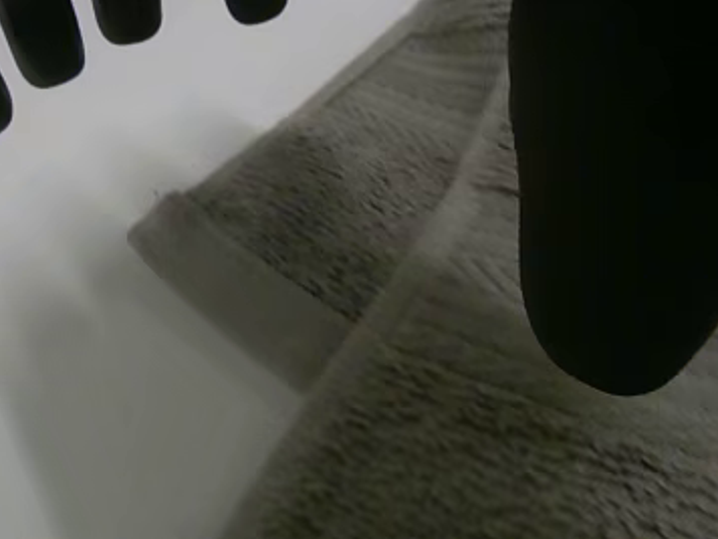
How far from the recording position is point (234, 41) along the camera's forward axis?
28.3cm

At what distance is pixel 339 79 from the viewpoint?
239 mm

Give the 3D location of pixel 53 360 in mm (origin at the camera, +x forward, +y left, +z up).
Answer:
(190, 76, -23)

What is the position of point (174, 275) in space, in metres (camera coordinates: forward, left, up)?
(0.196, 0.047, -0.001)

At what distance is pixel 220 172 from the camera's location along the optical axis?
0.734 feet

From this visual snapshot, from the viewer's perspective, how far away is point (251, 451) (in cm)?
15.0

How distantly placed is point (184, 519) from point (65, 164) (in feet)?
0.51

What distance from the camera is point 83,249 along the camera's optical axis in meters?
0.22

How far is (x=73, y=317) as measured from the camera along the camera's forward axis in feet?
0.66

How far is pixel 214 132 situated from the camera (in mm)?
242

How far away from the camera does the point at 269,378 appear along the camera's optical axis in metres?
0.16

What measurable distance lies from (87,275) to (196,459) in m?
0.08

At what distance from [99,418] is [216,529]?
4.6 centimetres

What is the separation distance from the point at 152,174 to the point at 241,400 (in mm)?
103

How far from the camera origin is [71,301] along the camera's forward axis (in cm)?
20.4

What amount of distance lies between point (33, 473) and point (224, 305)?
2.21 inches

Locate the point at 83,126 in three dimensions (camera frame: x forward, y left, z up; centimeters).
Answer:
(27.4, 9.9, 5.2)
